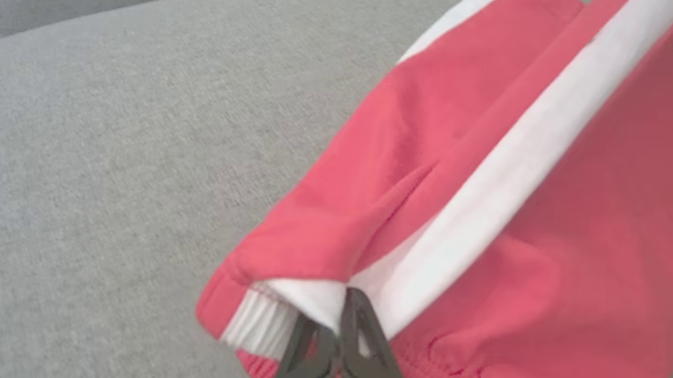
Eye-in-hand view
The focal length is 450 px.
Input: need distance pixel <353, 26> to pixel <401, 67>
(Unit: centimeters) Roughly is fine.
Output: About 7 centimeters.
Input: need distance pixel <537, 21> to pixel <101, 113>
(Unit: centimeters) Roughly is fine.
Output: About 26 centimeters.
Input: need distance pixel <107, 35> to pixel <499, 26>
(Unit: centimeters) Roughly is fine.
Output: About 24 centimeters.
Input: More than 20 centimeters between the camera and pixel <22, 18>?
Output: Yes.
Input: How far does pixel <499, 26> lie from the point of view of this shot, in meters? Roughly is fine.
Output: About 0.29 meters.
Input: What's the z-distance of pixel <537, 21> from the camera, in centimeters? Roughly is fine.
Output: About 30 centimeters.
